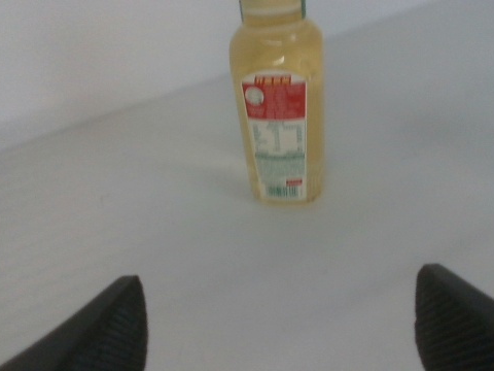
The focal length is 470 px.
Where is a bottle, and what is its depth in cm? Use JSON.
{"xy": [276, 51], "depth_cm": 29.0}
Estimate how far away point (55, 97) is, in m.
0.473
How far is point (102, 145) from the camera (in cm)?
47.4
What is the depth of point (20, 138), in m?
0.485
